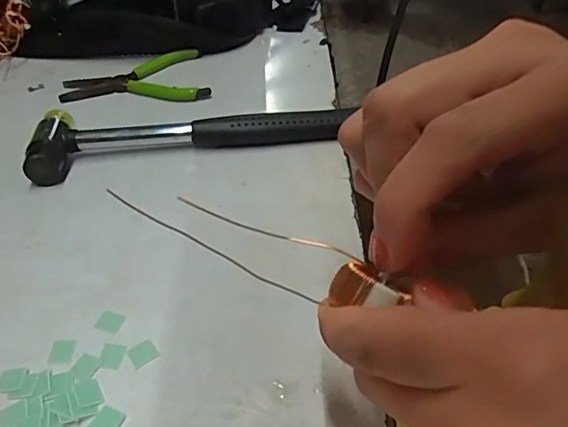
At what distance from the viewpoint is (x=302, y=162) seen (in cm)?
30.7

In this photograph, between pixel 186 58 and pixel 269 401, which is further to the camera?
pixel 186 58

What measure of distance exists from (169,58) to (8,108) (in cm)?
13.9

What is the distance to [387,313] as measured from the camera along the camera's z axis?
13.0cm

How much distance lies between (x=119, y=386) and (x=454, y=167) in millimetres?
150

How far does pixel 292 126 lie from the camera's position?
315 mm

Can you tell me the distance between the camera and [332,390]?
7.47 inches

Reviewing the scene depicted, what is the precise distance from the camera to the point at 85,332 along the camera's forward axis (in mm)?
207

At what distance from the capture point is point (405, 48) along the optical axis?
7.095 ft

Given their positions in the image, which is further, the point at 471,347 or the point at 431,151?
the point at 431,151

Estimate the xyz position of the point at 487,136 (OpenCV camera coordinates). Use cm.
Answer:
(5.2, -2.0, 13.2)

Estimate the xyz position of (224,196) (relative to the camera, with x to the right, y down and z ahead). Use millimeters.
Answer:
(-36, -10, 282)

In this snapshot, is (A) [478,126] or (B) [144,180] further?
(B) [144,180]

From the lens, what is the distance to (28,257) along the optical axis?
0.243 meters

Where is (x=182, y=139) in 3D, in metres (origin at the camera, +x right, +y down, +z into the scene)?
(-0.067, -0.048, 0.312)

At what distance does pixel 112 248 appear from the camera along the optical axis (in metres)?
0.250

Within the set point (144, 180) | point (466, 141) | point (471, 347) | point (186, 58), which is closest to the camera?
point (471, 347)

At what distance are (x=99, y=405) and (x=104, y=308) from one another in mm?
51

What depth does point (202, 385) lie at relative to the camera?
0.190 metres

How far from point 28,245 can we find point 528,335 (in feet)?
0.788

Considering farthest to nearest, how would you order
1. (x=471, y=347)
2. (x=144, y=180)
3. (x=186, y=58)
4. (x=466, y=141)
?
1. (x=186, y=58)
2. (x=144, y=180)
3. (x=466, y=141)
4. (x=471, y=347)

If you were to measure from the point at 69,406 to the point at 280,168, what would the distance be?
182 mm

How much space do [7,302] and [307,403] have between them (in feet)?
0.498
